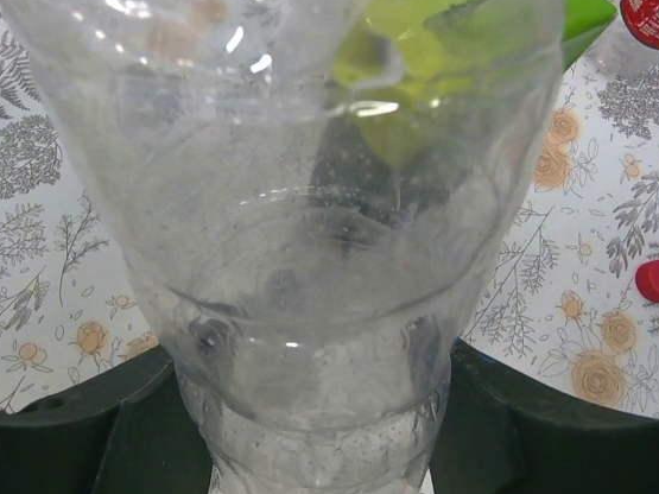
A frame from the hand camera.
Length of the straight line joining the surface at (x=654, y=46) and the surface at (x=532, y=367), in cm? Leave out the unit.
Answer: 27.5
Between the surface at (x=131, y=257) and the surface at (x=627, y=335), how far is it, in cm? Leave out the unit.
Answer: 36.0
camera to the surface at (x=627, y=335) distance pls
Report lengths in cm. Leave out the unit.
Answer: 33.9
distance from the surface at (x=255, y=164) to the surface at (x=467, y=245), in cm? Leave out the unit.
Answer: 16.3
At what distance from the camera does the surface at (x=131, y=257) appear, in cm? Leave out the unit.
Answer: 31.6
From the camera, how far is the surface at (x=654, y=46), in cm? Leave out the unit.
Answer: 37.6
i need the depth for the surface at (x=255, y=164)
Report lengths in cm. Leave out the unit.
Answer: 31.8
